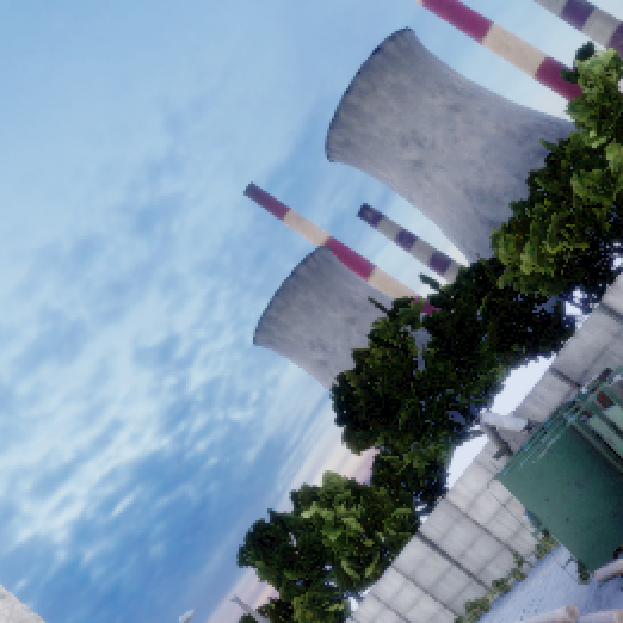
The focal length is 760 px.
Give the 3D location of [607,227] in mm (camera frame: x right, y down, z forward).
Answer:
(8572, -2423, 20618)

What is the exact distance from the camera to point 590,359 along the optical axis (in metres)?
21.2

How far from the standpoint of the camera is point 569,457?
18.7 m

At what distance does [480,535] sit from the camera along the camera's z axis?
94.3 feet

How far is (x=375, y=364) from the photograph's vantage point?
29.6m

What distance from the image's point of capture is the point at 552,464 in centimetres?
1871

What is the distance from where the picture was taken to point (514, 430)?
76.3 ft

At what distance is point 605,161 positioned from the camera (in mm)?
20635

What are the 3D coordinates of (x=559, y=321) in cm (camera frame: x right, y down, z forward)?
(993, 31, 2885)

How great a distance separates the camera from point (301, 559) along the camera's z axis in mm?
41845

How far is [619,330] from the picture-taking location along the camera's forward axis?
20.1 m
